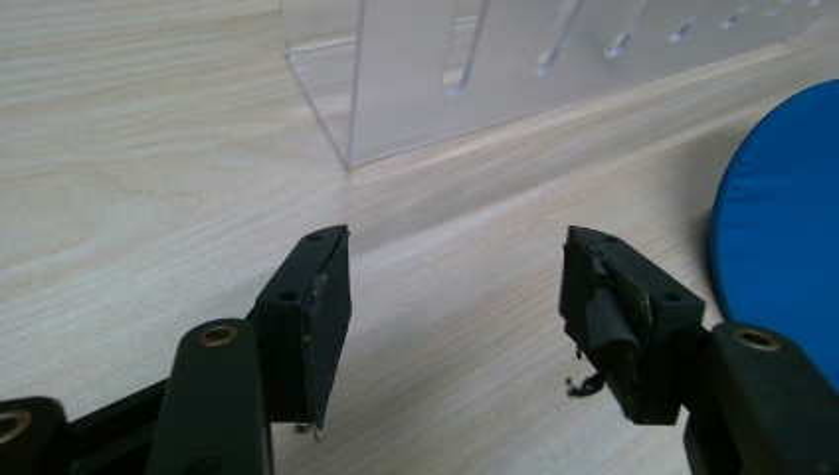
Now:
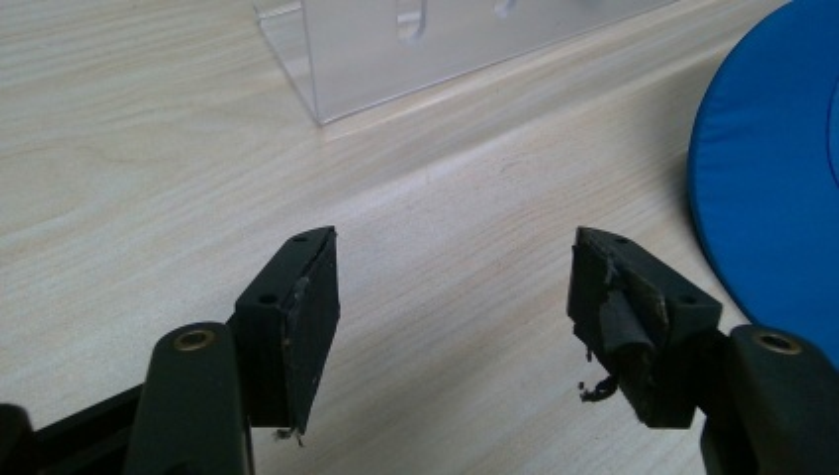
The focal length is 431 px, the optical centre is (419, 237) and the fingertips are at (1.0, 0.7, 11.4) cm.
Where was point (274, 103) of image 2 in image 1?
[301, 141]
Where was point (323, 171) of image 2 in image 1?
[351, 217]
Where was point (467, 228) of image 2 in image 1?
[497, 286]
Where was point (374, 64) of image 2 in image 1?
[413, 113]
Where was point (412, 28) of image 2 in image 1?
[454, 83]
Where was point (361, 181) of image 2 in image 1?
[389, 229]
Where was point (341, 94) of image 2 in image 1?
[376, 136]
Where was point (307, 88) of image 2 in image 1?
[338, 127]
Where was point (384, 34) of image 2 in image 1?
[426, 85]
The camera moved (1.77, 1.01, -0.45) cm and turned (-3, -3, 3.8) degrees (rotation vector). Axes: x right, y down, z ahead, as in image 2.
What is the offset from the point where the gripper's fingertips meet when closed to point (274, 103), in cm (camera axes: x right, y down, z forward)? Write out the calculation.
Same point in image 1: (301, 141)
Lens distortion: small
Without the rotation = (301, 141) rotated by (3, 3, -3.8) degrees = (317, 126)
Disparity in x = 317 - 274 = 43 px
Pixels from centre = 317 - 419 = -102 px
Depth = (focal length · move right - pixels from centre · move ahead) / disparity = (431 · 1.77 - (-102) · (-0.45)) / 43 = (762.87 - 45.9) / 43 = 716.97 / 43 = 16.7 cm
Right of the camera = (x - centre x) · depth / focal length = (274 - 419) · 16.7 / 431 = -5.6 cm
Down from the camera = (y - centre y) · depth / focal length = (103 - 237) · 16.7 / 431 = -5.2 cm
From the fingertips = (right, down, depth) - fingertips = (-5.6, -5.2, 16.7) - (1.0, 0.7, 11.4) = (-6.6, -5.9, 5.3) cm
If I closed now, would that point be between the fingertips? no
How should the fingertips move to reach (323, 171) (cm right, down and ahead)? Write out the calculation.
Same point in image 1: (351, 217)
Lens distortion: small
Without the rotation = (351, 217) rotated by (3, 3, -3.8) degrees = (372, 198)
Disparity in x = 372 - 323 = 49 px
Pixels from centre = 372 - 419 = -47 px
Depth = (focal length · move right - pixels from centre · move ahead) / disparity = (431 · 1.77 - (-47) · (-0.45)) / 49 = (762.87 - 21.15) / 49 = 741.72 / 49 = 15.1 cm
Right of the camera = (x - centre x) · depth / focal length = (323 - 419) · 15.1 / 431 = -3.4 cm
Down from the camera = (y - centre y) · depth / focal length = (171 - 237) · 15.1 / 431 = -2.3 cm
From the fingertips = (right, down, depth) - fingertips = (-3.4, -2.3, 15.1) - (1.0, 0.7, 11.4) = (-4.4, -3.0, 3.7) cm
If I closed now, would that point be between the fingertips? no
